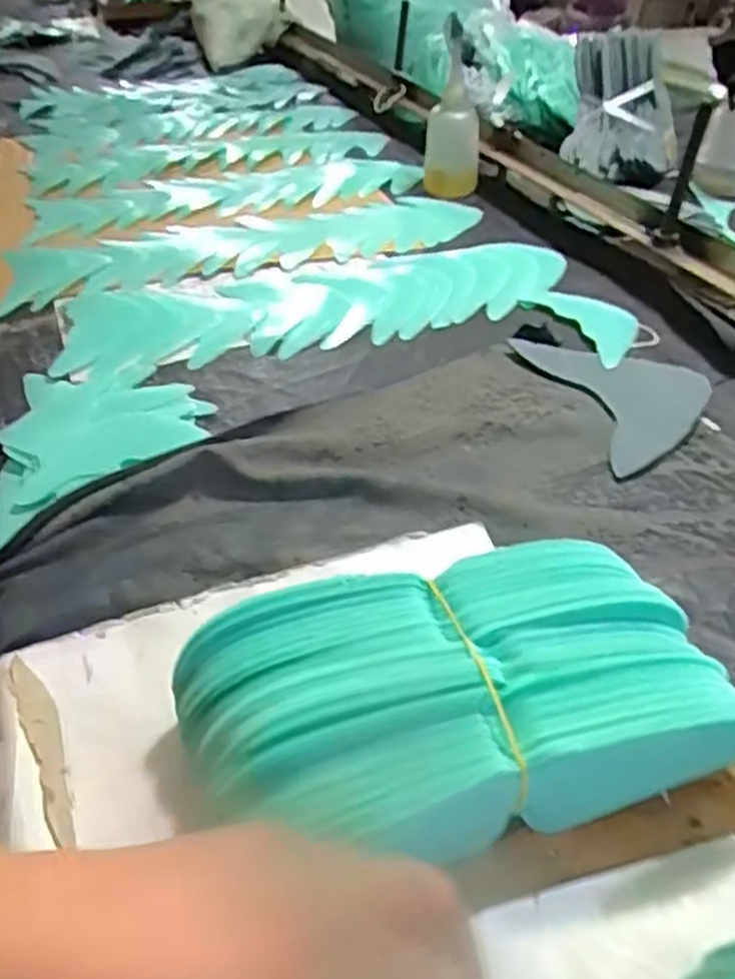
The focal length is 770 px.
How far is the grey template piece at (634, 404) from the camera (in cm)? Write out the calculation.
Edges: (513, 339), (627, 478)
Actual size ~ 13.9 cm
Size in the image = sqrt((627 - 513)**2 + (478 - 339)**2) = 180 px
Distance from the camera = focal length * actual size / size in the image = 770 * 13.9 / 180 = 59.5 cm
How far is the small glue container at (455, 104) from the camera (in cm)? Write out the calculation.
Edges: (452, 13), (452, 199)
Actual size ~ 22.4 cm
Size in the image = 199 - 13 = 186 px
Distance from the camera = focal length * actual size / size in the image = 770 * 22.4 / 186 = 92.7 cm
